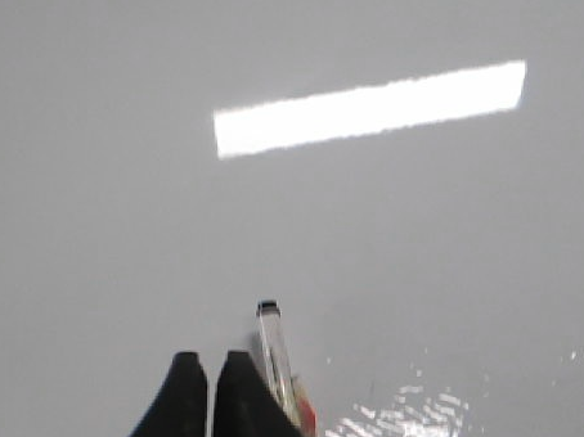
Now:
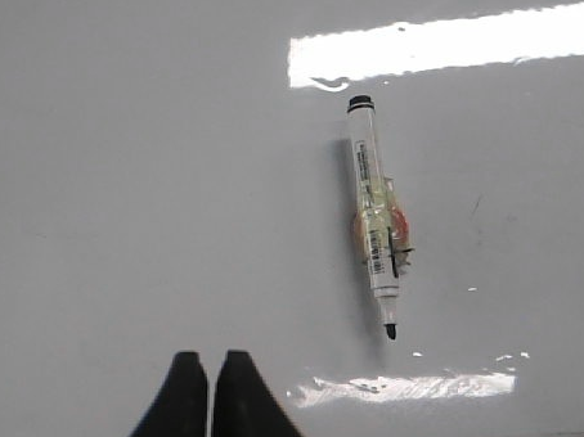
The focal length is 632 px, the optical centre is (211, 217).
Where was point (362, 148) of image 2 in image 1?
[270, 351]
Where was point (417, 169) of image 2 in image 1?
[319, 358]
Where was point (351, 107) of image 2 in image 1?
[260, 311]
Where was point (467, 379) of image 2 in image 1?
out of view
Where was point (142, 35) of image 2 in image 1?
[71, 242]
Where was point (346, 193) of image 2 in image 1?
hidden
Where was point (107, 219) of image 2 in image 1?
[48, 429]
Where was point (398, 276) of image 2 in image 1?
out of view
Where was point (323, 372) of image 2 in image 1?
out of view
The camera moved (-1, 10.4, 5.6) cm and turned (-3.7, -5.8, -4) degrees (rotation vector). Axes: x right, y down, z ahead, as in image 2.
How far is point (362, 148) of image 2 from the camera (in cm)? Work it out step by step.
Match in image 1: (270, 351)
Lens distortion: small
Corrected for the turn = (270, 351) rotated by (3.7, 5.8, 4) degrees = (326, 316)
Disparity in y = 316 - 148 = 168 px
Pixels from centre = 316 - 217 = 99 px
Depth = (focal length * move down - pixels from centre * move ahead) / disparity = (632 * 10.4 - 99 * 5.6) / 168 = (6572.8 - 554.4) / 168 = 6018.4 / 168 = 35.8 cm
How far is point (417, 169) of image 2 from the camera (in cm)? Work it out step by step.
Match in image 1: (319, 358)
Lens distortion: small
Corrected for the turn = (319, 358) rotated by (3.7, 5.8, 4) degrees = (375, 328)
Disparity in y = 328 - 169 = 159 px
Pixels from centre = 328 - 217 = 111 px
Depth = (focal length * move down - pixels from centre * move ahead) / disparity = (632 * 10.4 - 111 * 5.6) / 159 = (6572.8 - 621.6) / 159 = 5951.2 / 159 = 37.4 cm
